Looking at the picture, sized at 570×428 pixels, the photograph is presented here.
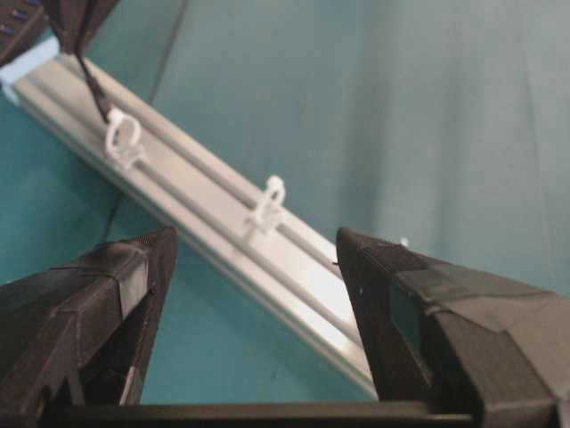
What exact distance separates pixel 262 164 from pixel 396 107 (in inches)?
5.37

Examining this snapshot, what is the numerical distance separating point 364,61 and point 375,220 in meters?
0.17

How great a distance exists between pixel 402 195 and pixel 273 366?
0.17 metres

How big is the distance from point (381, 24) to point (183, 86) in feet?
0.68

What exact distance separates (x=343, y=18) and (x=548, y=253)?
290 millimetres

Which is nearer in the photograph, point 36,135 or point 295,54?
point 36,135

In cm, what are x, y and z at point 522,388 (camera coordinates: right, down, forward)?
(3.1, 2.2, 7.1)

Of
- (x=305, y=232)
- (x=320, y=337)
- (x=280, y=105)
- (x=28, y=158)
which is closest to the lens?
(x=320, y=337)

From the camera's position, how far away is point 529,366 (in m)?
0.07

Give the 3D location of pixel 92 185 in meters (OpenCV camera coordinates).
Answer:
(-0.142, -0.019, 0.437)

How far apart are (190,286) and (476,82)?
326mm

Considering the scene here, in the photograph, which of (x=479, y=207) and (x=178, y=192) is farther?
(x=479, y=207)

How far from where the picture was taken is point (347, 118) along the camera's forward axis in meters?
0.49

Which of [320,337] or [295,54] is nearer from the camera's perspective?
[320,337]

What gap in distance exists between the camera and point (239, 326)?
15.25 inches

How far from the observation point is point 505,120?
1.652 ft

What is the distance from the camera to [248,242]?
388 mm

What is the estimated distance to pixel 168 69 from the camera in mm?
503

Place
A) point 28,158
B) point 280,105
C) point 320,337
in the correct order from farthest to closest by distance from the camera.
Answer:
point 280,105, point 28,158, point 320,337

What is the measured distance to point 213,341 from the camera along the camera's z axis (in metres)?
0.38

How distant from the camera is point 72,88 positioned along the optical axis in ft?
1.49

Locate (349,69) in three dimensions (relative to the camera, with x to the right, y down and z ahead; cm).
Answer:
(6.8, -12.9, 52.2)

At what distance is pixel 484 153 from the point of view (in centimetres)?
48.3
